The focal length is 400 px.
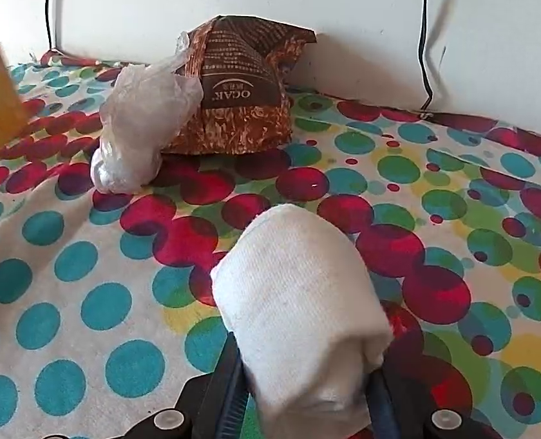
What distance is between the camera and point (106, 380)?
13.3 cm

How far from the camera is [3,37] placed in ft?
1.380

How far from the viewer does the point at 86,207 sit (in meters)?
0.203

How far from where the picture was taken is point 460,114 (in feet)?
0.804

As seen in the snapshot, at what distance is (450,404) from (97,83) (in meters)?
0.363

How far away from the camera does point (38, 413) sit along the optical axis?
0.400 ft

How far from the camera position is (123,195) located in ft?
0.687

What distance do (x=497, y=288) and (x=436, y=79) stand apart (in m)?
0.152

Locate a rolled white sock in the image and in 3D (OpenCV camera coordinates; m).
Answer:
(302, 316), at (0.007, 0.023, 0.090)

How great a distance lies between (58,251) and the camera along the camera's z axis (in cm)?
18.3

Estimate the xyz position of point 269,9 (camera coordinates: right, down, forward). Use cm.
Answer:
(-0.4, -15.3, 26.0)

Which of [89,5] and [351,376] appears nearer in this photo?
[351,376]

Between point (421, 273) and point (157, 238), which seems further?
point (157, 238)

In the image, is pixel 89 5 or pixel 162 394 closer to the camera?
pixel 162 394

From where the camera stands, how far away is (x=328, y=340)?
0.084 meters

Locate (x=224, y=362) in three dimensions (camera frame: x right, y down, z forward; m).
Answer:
(-0.012, 0.036, 0.096)

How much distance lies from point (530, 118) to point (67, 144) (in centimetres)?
32.3

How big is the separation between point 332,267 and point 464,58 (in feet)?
0.658
